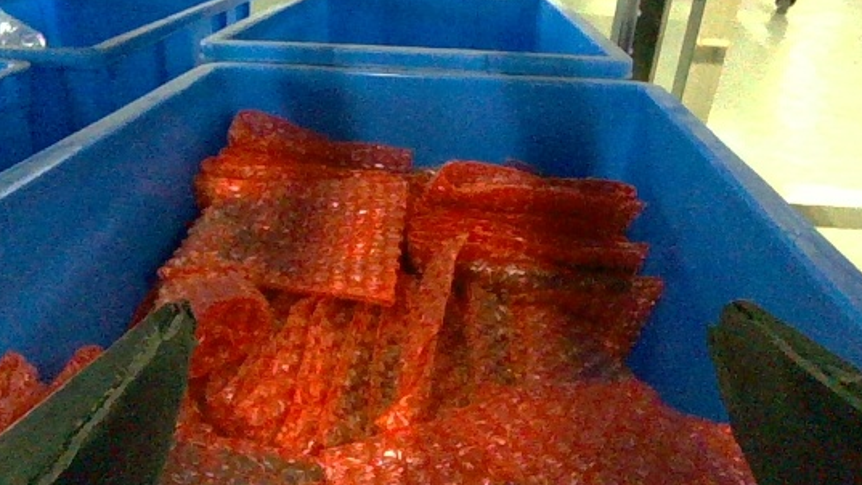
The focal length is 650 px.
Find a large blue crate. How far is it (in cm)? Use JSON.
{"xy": [331, 28], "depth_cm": 90.7}
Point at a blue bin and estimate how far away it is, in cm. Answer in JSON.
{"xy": [106, 60], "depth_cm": 54.4}
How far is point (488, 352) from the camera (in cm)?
33.0
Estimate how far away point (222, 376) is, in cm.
28.7
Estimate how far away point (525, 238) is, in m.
0.393
